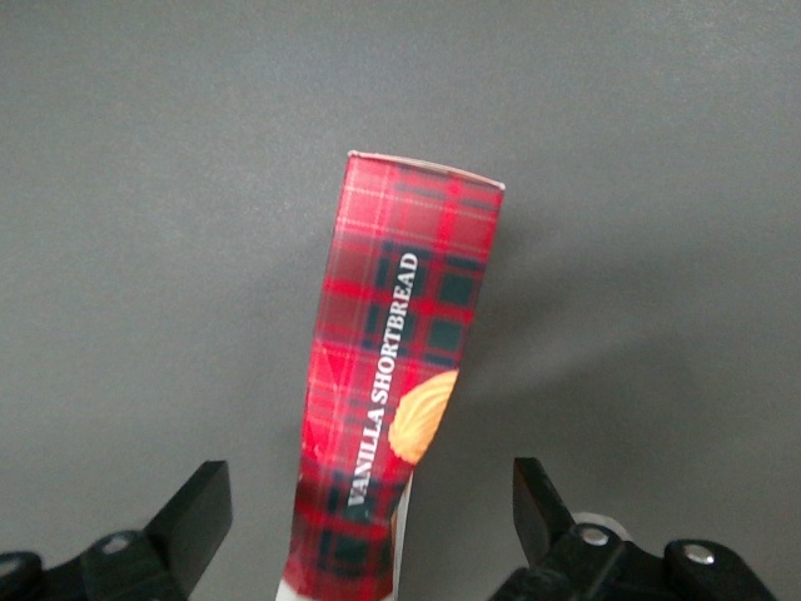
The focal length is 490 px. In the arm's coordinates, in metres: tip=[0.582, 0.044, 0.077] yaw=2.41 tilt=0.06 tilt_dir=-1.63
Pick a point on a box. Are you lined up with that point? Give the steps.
Box: at (401, 377)
Where the gripper would land: (368, 462)
Error right in the picture: about 0.012 m
Error up in the picture: about 0.039 m
Picture right, in the arm's axes = (cos(yaw), sin(yaw)) = (cos(2.41), sin(2.41)) = (-0.744, 0.668)
Picture up, in the arm's axes = (-sin(yaw), cos(yaw)) = (-0.668, -0.744)
Move = error right * picture right + error up * picture up = 0.012 * (-0.744, 0.668) + 0.039 * (-0.668, -0.744) = (-0.035, -0.021) m
Target = tip + move = (0.582, 0.044) + (-0.035, -0.021) = (0.547, 0.023) m
Length of the move = sqrt((-0.035)^2 + (-0.021)^2) = 0.041 m
Lined up (within 0.02 m)? 0.041 >= 0.02, so no
